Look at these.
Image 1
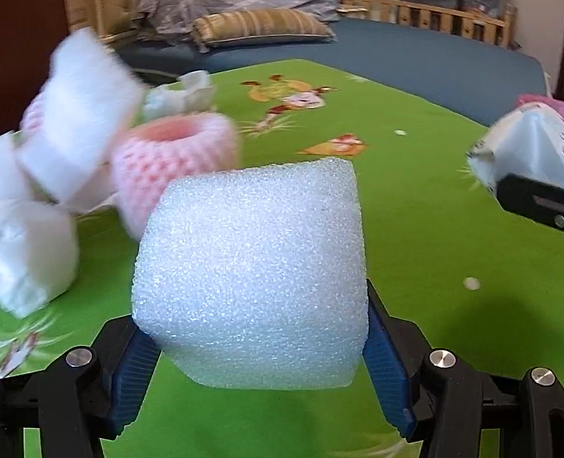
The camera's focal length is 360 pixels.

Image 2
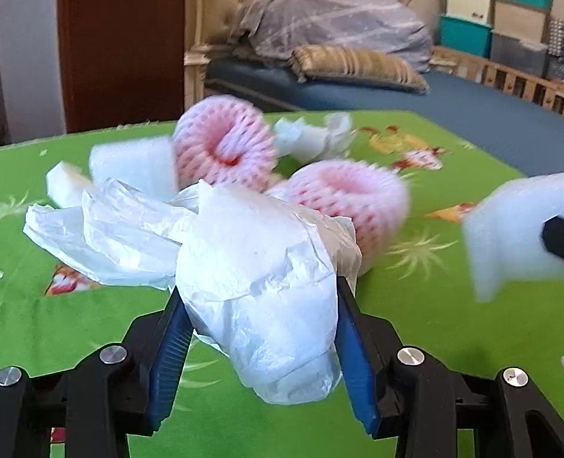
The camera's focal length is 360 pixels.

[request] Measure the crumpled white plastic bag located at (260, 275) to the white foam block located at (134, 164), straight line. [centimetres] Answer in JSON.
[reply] {"value_cm": 14.3}
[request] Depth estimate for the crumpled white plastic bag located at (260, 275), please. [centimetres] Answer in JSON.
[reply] {"value_cm": 10.0}
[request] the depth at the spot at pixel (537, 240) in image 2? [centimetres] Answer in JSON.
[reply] {"value_cm": 15.1}
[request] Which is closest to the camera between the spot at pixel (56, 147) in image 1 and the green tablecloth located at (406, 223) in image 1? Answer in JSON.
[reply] {"value": "spot at pixel (56, 147) in image 1"}
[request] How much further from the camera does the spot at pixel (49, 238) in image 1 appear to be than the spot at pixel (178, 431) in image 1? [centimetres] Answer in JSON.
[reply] {"value_cm": 3.1}
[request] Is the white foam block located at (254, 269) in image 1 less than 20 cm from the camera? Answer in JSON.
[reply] {"value": true}
